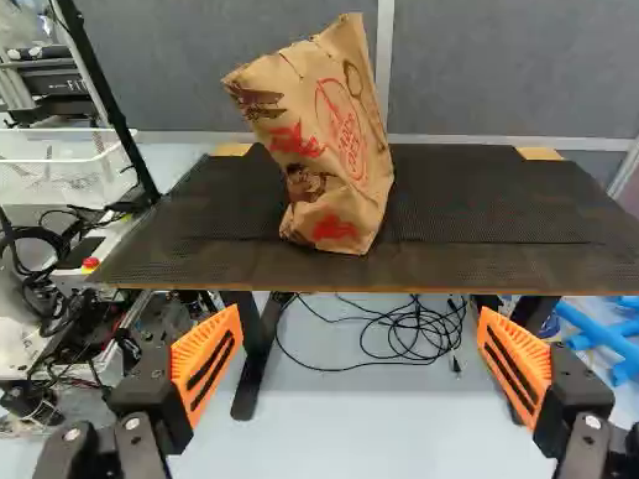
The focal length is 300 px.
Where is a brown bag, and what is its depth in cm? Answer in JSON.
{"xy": [333, 197], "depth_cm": 46.4}
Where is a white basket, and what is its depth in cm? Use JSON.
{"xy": [50, 166], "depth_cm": 64.0}
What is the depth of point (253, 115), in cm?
36.6
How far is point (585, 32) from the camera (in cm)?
78.6
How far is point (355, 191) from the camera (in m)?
0.491
